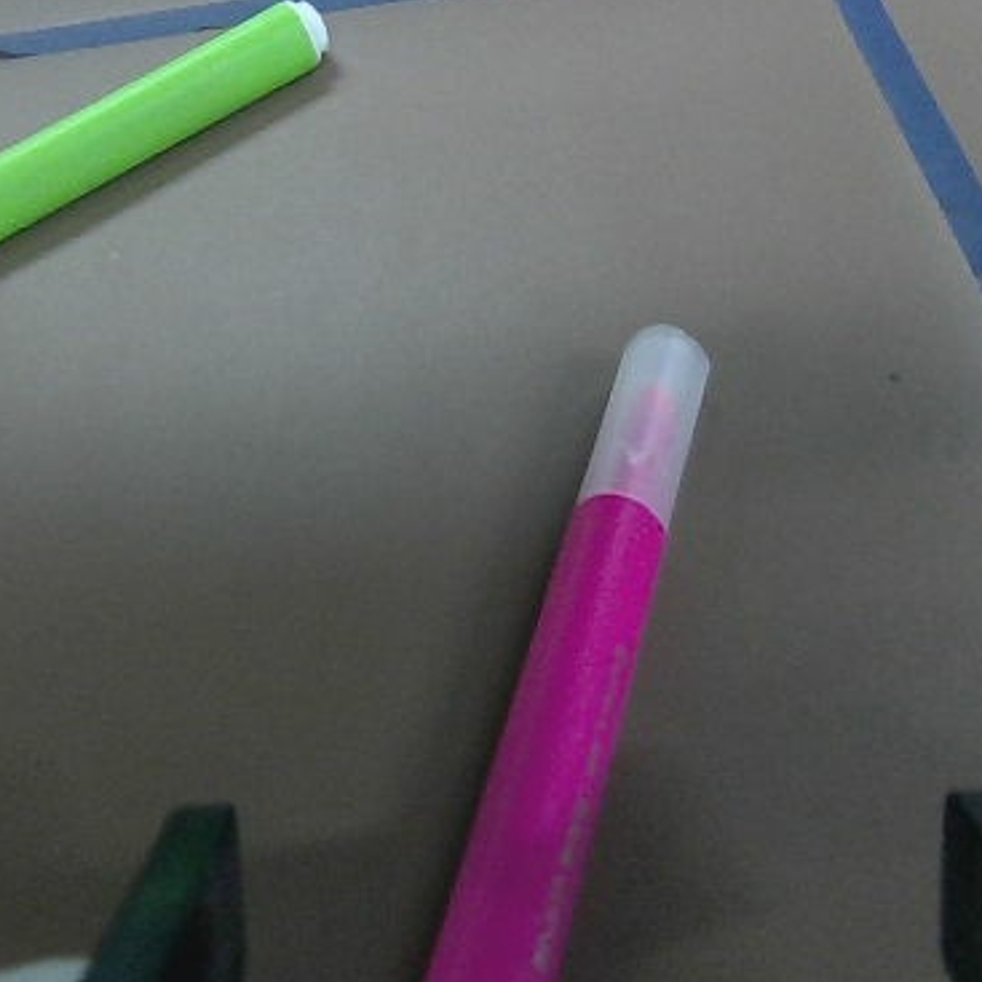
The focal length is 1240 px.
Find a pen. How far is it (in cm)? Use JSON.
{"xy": [515, 897], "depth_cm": 16.5}
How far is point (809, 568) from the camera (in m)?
0.201
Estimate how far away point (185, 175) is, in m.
0.267
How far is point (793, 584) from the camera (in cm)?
19.9
